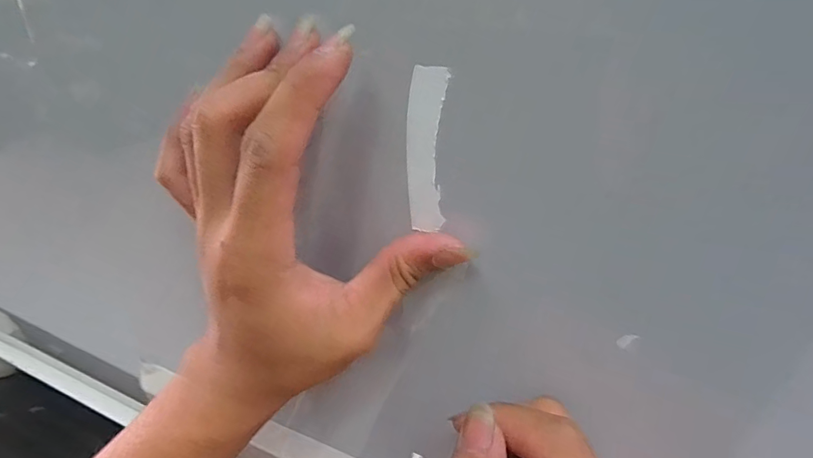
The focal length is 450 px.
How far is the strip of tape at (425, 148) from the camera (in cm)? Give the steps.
Edges: (430, 65), (423, 232)
Real size: about 6.8 cm
Apparent size = sqrt((430 - 423)^2 + (232 - 65)^2) = 167 px
Distance = focal length * real size / apparent size = 450 * 6.8 / 167 = 18.3 cm
